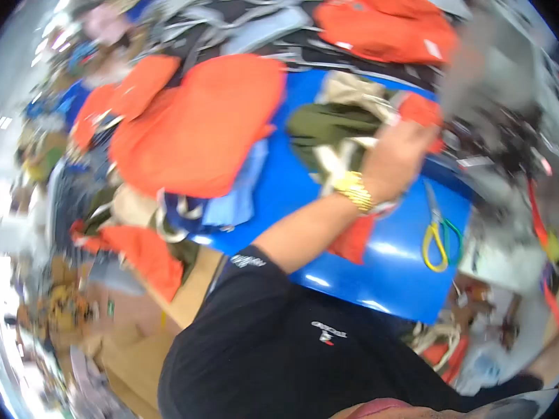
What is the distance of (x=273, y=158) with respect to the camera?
0.482 m

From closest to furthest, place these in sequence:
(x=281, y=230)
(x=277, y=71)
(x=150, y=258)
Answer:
(x=281, y=230) < (x=277, y=71) < (x=150, y=258)

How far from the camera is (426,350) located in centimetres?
60.3

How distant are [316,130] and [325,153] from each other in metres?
0.051

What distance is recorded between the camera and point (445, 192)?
374 millimetres

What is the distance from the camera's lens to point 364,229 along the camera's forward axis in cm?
37.3

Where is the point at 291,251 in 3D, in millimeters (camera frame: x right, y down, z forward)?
(19, 64, 328)

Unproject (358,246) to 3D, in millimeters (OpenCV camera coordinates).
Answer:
(145, 67, 374)

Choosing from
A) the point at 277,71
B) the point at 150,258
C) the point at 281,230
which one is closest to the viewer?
the point at 281,230

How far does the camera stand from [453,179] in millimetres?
367

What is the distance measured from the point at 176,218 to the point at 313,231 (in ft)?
1.146

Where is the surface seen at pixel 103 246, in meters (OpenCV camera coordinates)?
(-0.720, 0.142, 0.653)

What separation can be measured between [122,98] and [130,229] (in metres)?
0.574

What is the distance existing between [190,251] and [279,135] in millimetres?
441

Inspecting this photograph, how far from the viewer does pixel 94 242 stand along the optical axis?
0.603 m

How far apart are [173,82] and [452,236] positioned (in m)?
1.001

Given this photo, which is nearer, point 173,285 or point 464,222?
point 464,222

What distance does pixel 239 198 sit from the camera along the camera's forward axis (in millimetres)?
451

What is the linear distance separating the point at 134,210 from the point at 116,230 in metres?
0.166

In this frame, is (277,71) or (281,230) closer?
(281,230)

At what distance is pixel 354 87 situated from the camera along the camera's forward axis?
35.0 cm

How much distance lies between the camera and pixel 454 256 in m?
0.351

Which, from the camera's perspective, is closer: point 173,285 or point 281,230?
point 281,230
